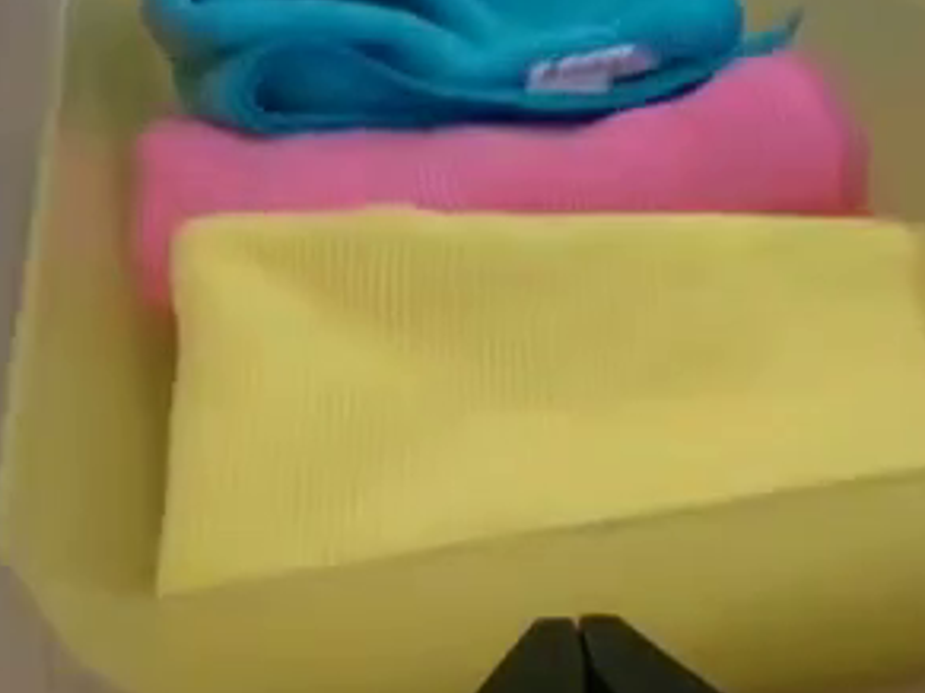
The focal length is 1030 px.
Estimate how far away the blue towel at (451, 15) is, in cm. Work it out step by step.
True size ≈ 13.4 cm
Opposite edges: (155, 29), (739, 3)
Size in pixels = sqrt((739 - 155)^2 + (29 - 3)^2) = 585 px
Depth = focal length * true size / size in pixels = 1030 * 13.4 / 585 = 23.6 cm
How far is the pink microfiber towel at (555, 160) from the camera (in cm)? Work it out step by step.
True size ≈ 14.9 cm
Opposite edges: (135, 215), (853, 122)
Size in pixels = sqrt((853 - 135)^2 + (215 - 122)^2) = 724 px
Depth = focal length * true size / size in pixels = 1030 * 14.9 / 724 = 21.2 cm
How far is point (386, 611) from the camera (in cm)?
13.5
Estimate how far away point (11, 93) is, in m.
0.304
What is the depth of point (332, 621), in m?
0.135
